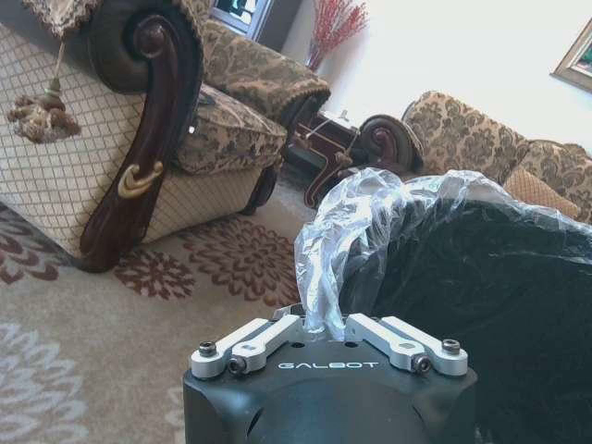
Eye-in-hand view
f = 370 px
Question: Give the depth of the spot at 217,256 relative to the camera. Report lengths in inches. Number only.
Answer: 48.1

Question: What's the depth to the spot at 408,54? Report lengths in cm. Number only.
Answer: 254.8

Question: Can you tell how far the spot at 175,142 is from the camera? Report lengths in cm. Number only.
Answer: 87.2

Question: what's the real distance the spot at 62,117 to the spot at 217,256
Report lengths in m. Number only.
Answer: 0.707

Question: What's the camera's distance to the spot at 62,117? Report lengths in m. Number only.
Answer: 0.581

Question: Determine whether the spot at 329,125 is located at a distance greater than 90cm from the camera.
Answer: Yes

